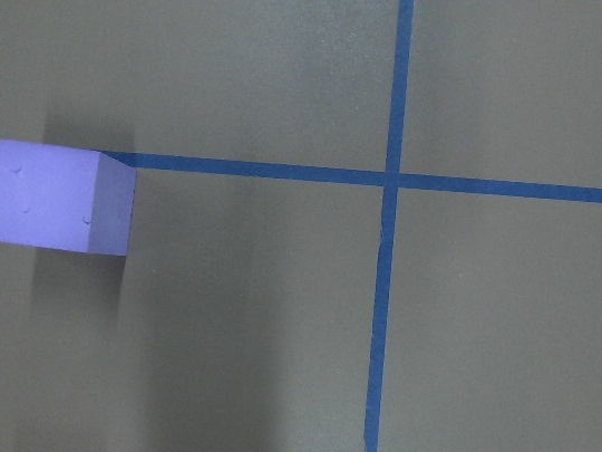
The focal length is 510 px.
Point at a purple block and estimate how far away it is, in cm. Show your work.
Location: (58, 198)
Opposite edges: (55, 248), (68, 148)
Apparent size = sqrt((68 - 55)**2 + (248 - 148)**2) = 101 px
Physical size ~ 6.0 cm
Distance = focal length * physical size / apparent size = 510 * 6.0 / 101 = 30.3 cm
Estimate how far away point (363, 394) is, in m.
0.362
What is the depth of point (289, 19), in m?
0.365
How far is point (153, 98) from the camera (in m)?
0.364
